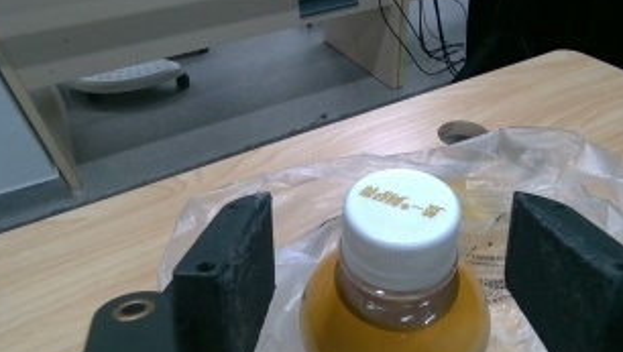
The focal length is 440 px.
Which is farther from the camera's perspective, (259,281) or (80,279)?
(80,279)

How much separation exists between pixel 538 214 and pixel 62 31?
132.0cm

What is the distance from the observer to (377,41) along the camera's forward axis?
1703 mm

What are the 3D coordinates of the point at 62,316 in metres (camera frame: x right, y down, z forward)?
(-0.161, 0.091, 0.293)

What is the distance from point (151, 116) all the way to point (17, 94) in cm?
53.0

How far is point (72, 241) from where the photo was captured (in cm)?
34.8

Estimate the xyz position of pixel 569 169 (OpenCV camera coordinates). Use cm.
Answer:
(15.3, -0.4, 25.1)

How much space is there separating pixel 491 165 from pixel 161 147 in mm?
1413

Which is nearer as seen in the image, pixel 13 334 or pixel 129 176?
pixel 13 334

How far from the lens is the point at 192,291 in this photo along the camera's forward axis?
0.07 m

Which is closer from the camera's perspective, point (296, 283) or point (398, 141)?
point (296, 283)

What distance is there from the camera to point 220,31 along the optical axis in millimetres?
1333

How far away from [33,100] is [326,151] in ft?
3.72

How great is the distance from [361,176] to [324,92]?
152.4 centimetres

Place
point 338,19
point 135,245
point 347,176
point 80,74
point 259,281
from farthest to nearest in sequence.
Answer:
point 338,19
point 80,74
point 135,245
point 347,176
point 259,281

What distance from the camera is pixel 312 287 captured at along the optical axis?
0.444 ft

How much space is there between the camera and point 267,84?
1827mm

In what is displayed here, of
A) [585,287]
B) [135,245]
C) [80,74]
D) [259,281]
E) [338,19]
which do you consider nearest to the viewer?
[585,287]

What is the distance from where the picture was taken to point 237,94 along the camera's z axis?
5.853ft

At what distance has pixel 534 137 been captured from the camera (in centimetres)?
25.9

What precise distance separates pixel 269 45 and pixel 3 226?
4.302 ft

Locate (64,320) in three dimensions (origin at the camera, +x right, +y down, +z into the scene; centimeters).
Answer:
(-15.8, 9.3, 29.0)

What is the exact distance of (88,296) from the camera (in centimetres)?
30.4
